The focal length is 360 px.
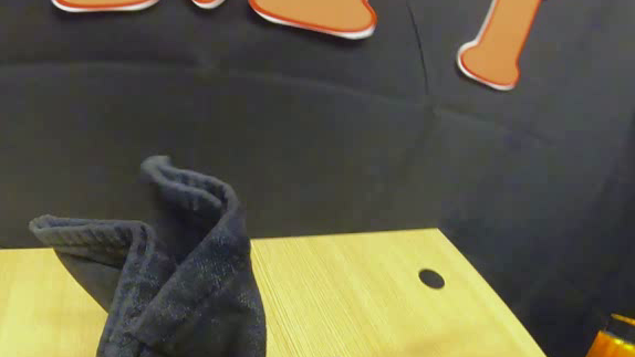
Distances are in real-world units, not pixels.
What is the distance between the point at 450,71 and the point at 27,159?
1.969ft

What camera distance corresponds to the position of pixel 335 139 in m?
0.506

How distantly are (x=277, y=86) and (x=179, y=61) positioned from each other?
122 millimetres

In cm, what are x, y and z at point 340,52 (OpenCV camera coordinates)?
(3.5, -18.1, 42.5)

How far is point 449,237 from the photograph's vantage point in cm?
74.5

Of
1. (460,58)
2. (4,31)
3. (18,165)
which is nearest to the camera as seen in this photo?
(4,31)

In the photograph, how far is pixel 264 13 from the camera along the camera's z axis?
36.1cm

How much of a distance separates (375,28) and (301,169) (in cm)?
25.1

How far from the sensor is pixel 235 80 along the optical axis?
40.0 cm

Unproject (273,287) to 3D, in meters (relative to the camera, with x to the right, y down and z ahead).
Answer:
(-0.059, 0.175, 0.473)

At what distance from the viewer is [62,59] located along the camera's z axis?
302mm

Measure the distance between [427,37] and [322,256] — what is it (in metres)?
0.417

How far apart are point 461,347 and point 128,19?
0.636 m

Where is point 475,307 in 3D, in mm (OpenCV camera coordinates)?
(275, 227, 516)

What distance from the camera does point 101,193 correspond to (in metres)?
0.418

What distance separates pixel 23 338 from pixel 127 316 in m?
0.368

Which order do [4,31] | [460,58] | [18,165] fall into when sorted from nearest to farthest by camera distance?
[4,31] < [18,165] < [460,58]

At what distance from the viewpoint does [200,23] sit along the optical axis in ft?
1.130

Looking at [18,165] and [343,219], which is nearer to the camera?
[18,165]

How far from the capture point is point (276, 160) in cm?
49.2

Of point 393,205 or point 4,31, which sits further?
point 393,205

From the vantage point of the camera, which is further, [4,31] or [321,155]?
[321,155]

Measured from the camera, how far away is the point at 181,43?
351mm
